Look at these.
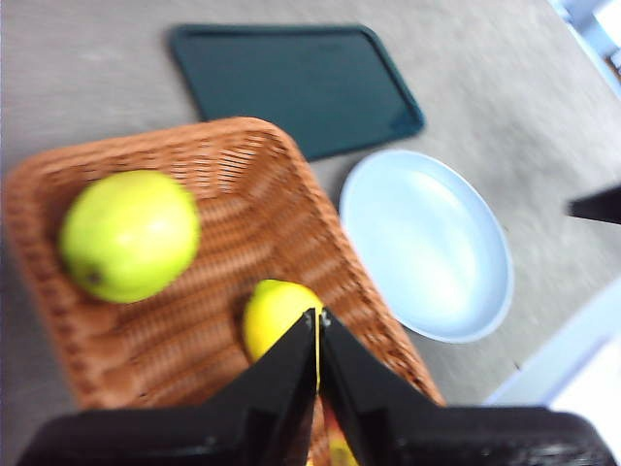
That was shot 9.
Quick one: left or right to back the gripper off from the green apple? Right.
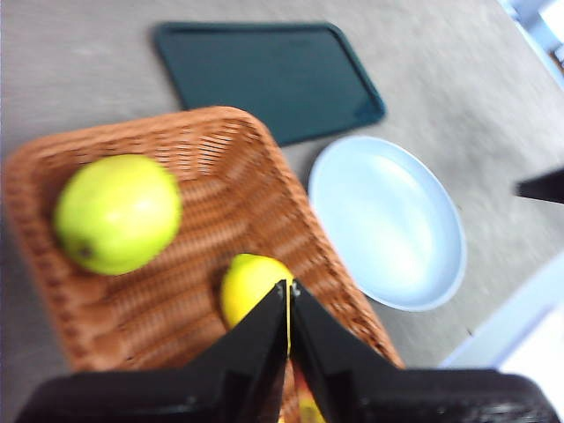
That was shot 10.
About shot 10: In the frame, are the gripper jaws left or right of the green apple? Right.
